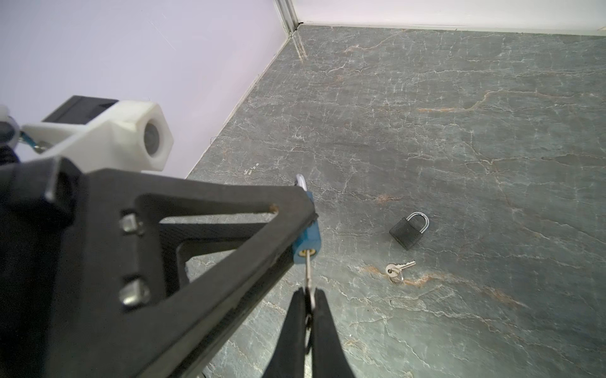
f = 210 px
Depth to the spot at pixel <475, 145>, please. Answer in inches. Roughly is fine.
12 in or so.
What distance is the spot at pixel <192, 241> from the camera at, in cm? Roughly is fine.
Looks like 11 cm.
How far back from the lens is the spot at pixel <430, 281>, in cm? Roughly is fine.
Close to 27 cm.
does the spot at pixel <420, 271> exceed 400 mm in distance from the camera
no
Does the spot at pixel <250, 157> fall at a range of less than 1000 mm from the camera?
yes
